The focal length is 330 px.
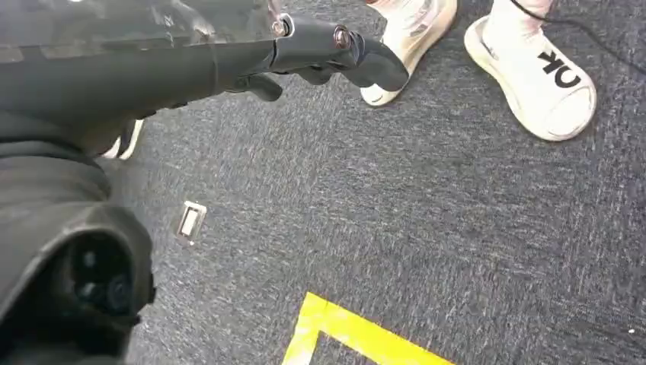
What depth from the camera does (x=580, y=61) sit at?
0.568 m

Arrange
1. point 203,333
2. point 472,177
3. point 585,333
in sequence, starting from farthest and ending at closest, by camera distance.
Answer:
point 203,333, point 472,177, point 585,333

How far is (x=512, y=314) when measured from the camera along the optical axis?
0.515m

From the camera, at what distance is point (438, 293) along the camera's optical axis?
0.580m

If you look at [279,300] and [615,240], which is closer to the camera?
[615,240]

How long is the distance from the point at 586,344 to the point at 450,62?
554mm

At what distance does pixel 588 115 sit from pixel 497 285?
0.317 m

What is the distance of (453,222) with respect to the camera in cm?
60.2

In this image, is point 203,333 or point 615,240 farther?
point 203,333

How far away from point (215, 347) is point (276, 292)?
23.0 cm

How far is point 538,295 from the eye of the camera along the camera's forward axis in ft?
1.656

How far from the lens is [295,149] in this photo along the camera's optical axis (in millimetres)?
857

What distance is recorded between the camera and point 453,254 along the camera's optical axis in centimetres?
58.6

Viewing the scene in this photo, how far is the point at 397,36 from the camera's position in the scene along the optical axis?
0.713 meters

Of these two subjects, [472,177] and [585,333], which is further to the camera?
[472,177]

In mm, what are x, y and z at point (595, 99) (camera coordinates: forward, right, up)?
(528, 437, 140)

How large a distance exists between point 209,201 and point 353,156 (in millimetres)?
482

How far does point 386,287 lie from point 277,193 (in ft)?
1.206

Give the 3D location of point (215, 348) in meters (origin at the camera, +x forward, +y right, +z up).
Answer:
(0.803, -0.281, -0.409)

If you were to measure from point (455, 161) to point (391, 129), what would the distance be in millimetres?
161

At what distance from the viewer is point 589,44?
1.863 ft

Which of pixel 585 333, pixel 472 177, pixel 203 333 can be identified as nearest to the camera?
pixel 585 333

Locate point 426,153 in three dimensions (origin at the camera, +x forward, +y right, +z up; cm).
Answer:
(66.8, 20.0, 6.4)
